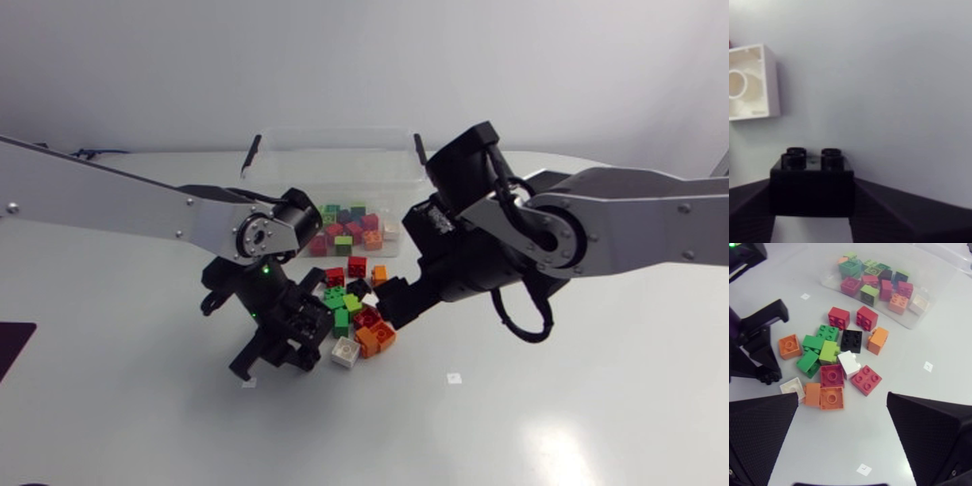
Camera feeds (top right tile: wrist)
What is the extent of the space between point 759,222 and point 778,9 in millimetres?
104

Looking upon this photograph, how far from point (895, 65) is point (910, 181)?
0.059 metres

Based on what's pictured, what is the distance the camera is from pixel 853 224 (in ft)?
0.316

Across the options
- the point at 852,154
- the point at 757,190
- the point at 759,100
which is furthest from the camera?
the point at 852,154

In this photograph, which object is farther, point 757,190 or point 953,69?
point 953,69

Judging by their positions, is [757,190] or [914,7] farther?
[914,7]

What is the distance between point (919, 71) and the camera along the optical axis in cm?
12.3

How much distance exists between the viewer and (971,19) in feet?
0.405

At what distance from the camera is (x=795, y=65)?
0.399 ft

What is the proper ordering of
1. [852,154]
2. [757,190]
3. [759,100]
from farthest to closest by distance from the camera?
[852,154] > [759,100] > [757,190]

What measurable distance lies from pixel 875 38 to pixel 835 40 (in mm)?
20

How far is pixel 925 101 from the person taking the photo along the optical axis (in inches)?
4.88

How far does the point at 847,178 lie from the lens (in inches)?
3.70

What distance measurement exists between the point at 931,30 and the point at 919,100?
0.038 m

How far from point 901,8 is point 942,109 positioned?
0.057 metres

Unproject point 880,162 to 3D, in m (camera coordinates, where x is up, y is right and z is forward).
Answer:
(-0.020, 0.015, 0.124)

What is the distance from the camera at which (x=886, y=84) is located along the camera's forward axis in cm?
12.3

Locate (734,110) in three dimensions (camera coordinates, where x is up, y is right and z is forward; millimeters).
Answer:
(5, -51, 102)

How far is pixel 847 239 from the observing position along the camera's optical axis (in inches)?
4.92

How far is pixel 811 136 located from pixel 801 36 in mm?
51

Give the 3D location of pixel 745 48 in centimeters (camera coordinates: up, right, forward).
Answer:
(3.1, -4.4, 9.8)

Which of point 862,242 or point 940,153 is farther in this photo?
point 940,153

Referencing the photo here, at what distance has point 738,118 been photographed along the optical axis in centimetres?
9.8
